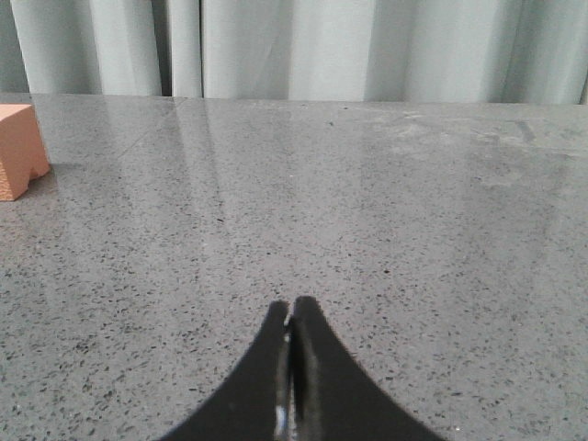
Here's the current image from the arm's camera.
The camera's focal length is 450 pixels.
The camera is 15.9cm above the table.
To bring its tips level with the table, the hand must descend 7.7cm.
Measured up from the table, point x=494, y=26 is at 9.9cm.
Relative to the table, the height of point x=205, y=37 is 8.2cm.
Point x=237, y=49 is 6.7cm above the table.
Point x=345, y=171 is 0.0cm above the table.
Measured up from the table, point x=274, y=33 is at 8.6cm.
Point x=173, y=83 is 1.9cm above the table.
